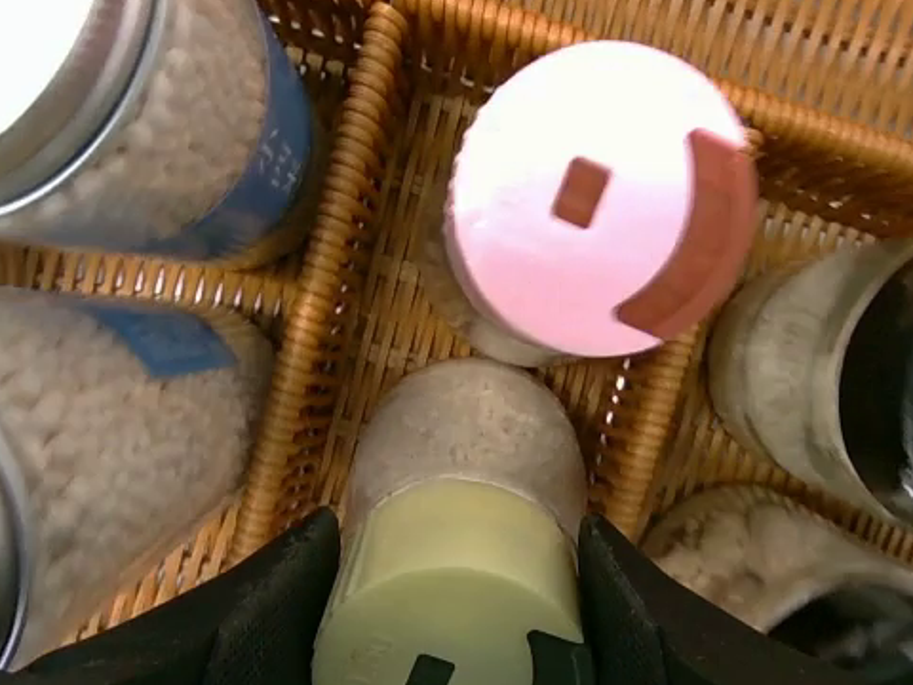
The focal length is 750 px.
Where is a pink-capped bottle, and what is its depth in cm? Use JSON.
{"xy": [590, 231], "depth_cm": 11.2}
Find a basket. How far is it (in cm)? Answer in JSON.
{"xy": [400, 56], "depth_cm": 16.5}
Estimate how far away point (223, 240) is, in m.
0.150
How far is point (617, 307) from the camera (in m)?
0.114
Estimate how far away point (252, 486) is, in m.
0.171
